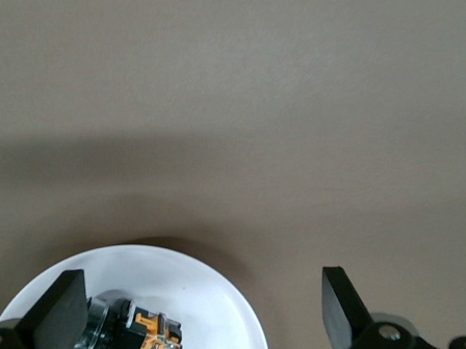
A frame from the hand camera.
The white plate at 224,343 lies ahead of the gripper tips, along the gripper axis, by 4.1 inches.
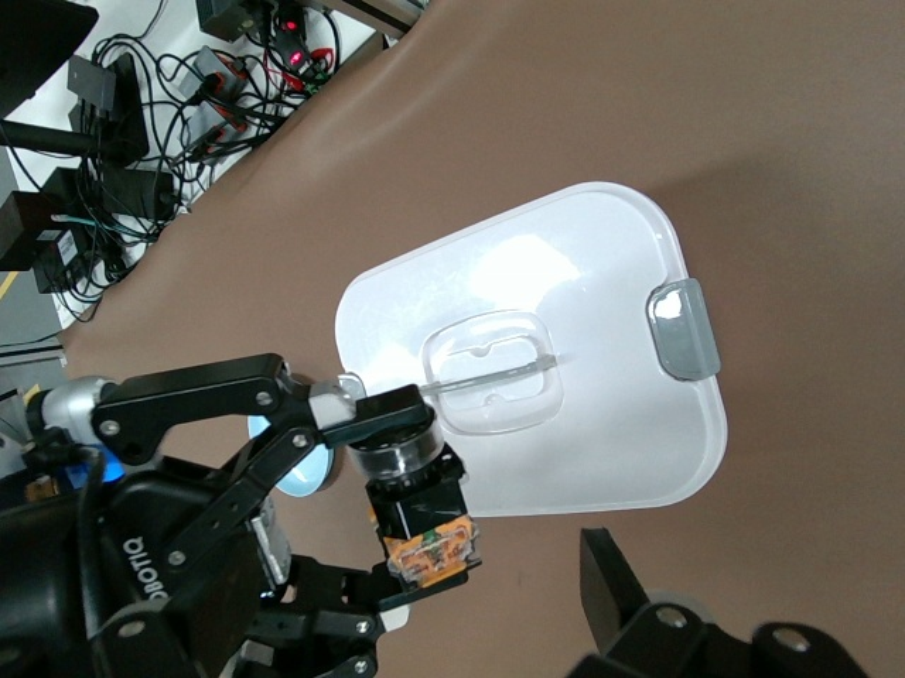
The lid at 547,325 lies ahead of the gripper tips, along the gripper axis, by 10.3 inches.
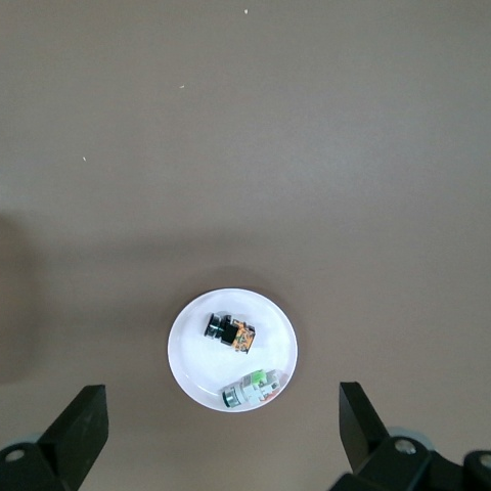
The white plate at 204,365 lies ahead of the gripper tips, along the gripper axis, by 15.8 inches.
